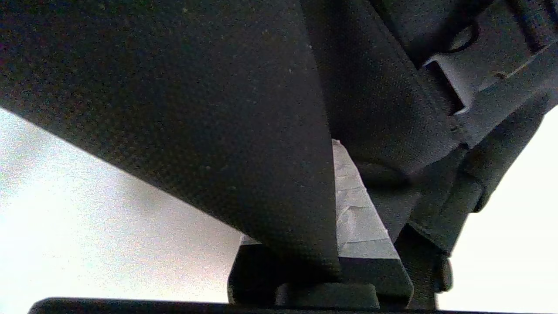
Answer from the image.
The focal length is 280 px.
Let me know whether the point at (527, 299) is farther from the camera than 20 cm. Yes.
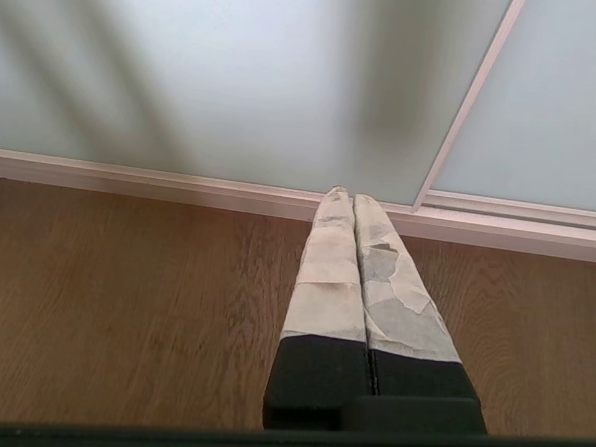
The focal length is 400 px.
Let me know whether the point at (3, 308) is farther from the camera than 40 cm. Yes.
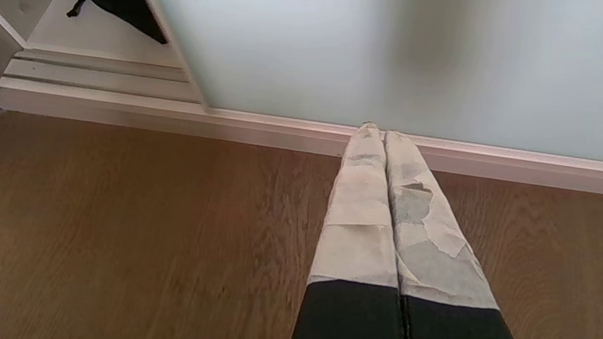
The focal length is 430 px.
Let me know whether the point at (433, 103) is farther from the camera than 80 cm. No.
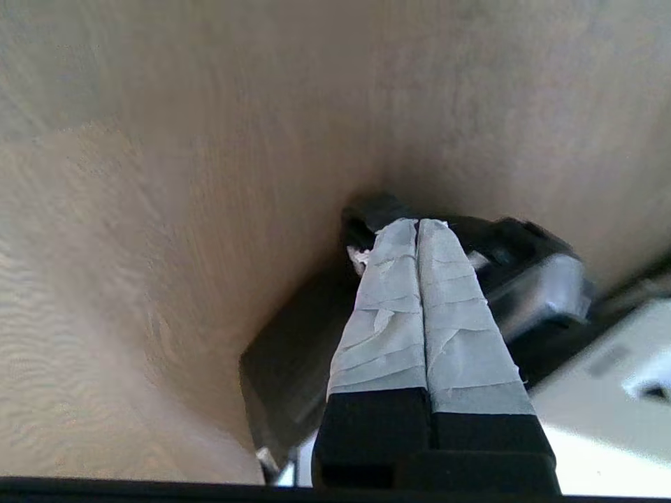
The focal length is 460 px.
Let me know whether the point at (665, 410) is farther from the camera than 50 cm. No.
